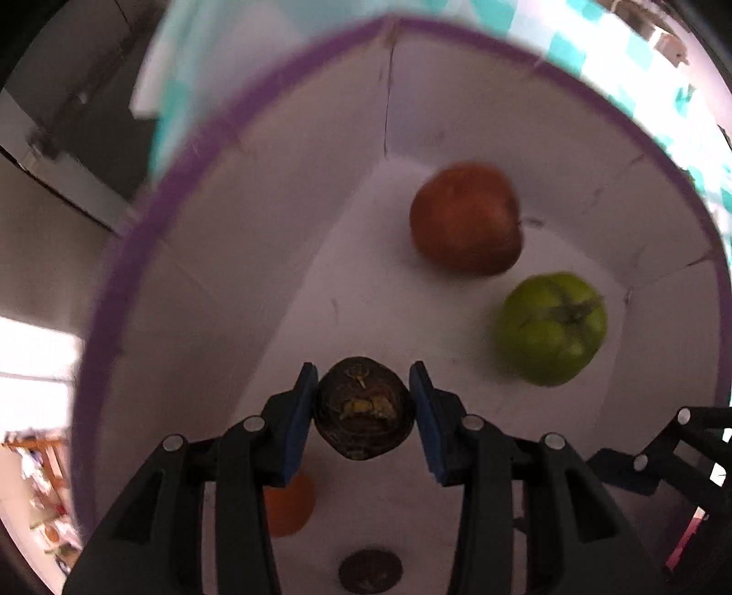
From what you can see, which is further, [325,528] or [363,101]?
[325,528]

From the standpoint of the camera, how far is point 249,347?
0.435 feet

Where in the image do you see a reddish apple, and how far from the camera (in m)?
[467,220], 0.116 m

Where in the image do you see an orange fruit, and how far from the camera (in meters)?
(293, 506), 0.110 meters

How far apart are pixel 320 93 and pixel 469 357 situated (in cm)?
15.3

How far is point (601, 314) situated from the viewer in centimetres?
10.3

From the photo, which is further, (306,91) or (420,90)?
(420,90)

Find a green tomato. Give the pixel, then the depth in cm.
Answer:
(551,327), 10.8 cm

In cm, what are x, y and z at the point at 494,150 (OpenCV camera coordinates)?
(8.1, -9.4, 14.3)

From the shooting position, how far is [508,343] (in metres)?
0.13

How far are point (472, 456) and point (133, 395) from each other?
4.17 inches

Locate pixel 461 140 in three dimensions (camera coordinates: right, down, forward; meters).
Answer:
(0.061, -0.101, 0.148)

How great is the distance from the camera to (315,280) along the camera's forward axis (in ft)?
0.54

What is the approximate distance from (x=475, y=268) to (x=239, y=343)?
4.55 inches

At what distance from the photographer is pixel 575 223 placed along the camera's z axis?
0.15 m

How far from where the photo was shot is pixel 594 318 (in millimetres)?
102

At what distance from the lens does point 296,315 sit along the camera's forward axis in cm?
16.1

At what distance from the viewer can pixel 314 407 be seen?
4.18 inches

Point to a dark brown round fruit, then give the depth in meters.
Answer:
(364, 412), 0.096 meters

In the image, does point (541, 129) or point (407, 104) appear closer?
point (541, 129)

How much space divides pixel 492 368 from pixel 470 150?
136mm
